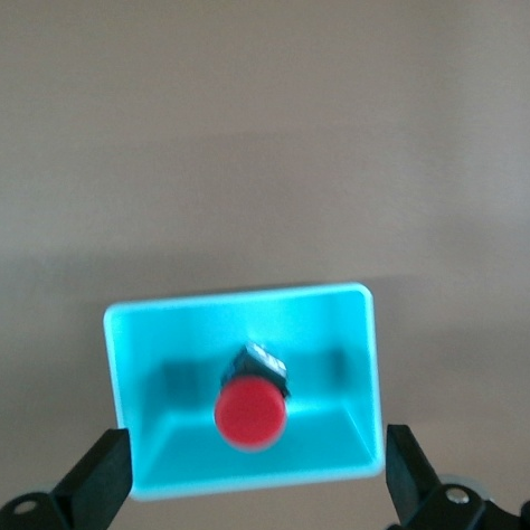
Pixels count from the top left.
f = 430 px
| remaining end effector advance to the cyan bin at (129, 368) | 0.091 m |
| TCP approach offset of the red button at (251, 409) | 0.070 m |
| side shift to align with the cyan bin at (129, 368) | left by 0.084 m |
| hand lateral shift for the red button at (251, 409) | left by 0.010 m |
